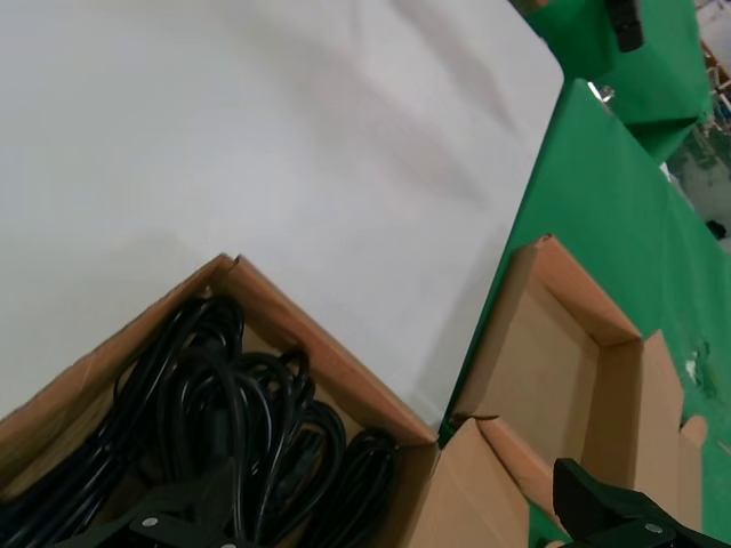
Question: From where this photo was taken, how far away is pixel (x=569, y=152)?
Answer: 70 centimetres

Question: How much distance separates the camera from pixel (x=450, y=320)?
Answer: 42 centimetres

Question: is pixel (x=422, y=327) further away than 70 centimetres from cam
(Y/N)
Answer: N

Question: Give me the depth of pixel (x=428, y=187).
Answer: 48 centimetres

